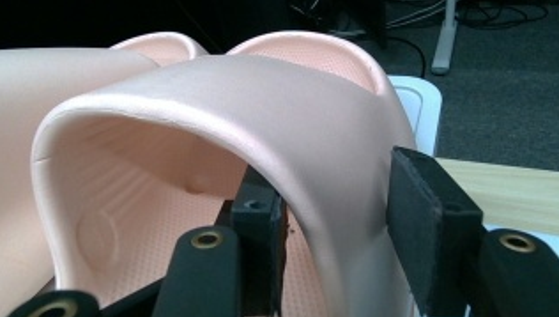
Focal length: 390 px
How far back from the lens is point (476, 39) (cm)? I'd say 166.4 cm.
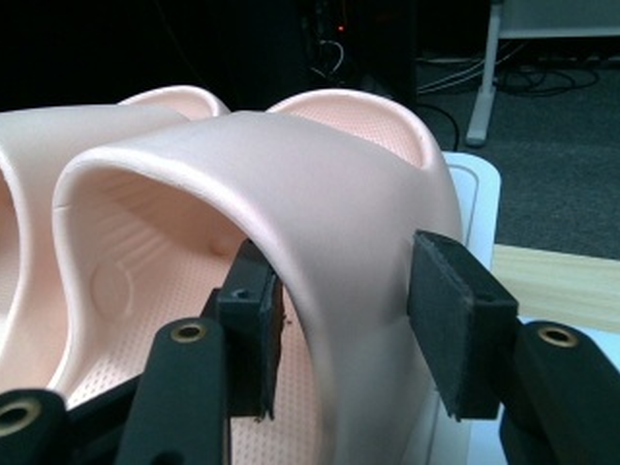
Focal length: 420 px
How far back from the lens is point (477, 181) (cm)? I'd say 19.1 cm.
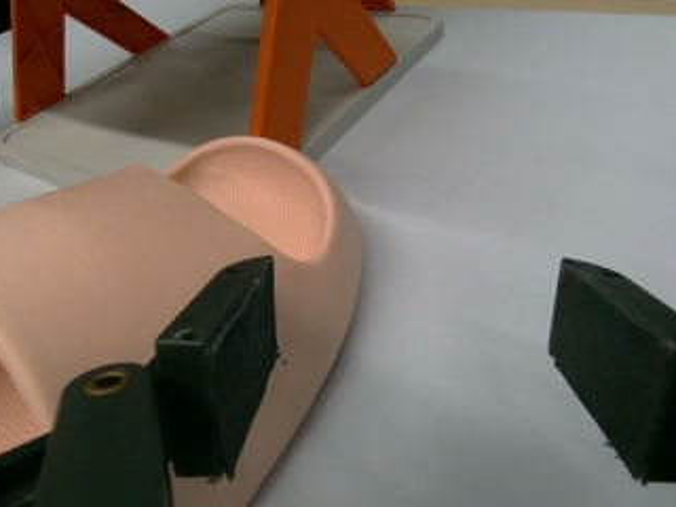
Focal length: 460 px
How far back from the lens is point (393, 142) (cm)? I'd say 25.7 cm.
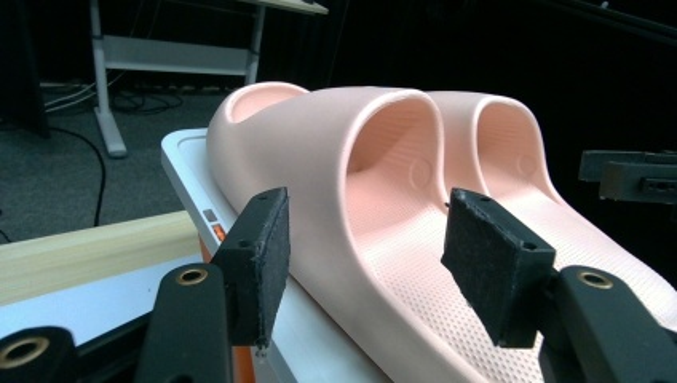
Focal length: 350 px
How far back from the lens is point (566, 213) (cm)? I'd say 22.8 cm.
